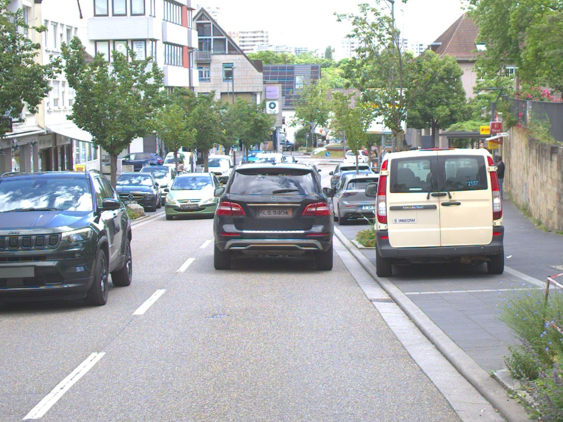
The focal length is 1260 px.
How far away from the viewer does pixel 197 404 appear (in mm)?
8536

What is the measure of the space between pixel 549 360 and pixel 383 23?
55.8 ft

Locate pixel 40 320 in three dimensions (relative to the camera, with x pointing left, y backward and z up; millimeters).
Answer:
(2667, -13978, -1202)

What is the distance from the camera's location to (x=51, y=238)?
14.7 meters

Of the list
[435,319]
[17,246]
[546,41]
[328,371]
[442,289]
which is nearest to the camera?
[328,371]

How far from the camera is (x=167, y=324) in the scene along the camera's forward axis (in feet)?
43.3

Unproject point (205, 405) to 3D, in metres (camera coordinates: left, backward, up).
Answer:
(0.51, -8.48, -1.30)

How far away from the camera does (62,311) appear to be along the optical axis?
14.6 metres

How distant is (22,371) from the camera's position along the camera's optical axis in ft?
33.1

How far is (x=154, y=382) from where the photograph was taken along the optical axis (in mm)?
9580

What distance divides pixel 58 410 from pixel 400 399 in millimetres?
2339

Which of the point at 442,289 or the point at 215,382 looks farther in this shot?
the point at 442,289

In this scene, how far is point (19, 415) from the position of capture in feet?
27.0

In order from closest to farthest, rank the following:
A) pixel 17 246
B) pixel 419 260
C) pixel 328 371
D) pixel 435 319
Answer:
pixel 328 371 < pixel 435 319 < pixel 17 246 < pixel 419 260

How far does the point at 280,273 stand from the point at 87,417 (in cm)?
1154

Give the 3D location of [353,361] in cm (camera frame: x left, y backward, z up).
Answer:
(-61, -1066, -127)

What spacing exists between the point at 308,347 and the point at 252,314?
260cm

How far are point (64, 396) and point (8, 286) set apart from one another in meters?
5.98

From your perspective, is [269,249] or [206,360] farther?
[269,249]

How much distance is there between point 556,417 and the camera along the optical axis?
7298mm

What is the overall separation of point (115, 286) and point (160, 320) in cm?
158

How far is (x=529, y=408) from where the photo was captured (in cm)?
838
